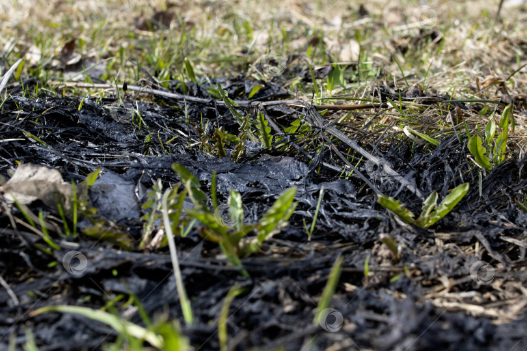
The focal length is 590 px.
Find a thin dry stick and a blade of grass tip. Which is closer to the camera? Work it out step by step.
Thin dry stick: at (359, 149), depth ≈ 46.5 cm
Blade of grass tip: at (175, 264), depth ≈ 33.9 cm
Comparison: 33.9 < 46.5
Closer to the camera: blade of grass tip
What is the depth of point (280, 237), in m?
0.400
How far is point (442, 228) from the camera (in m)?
0.410
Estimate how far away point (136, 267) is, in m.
0.363
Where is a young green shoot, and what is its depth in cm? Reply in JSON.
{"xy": [427, 208], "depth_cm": 40.6}
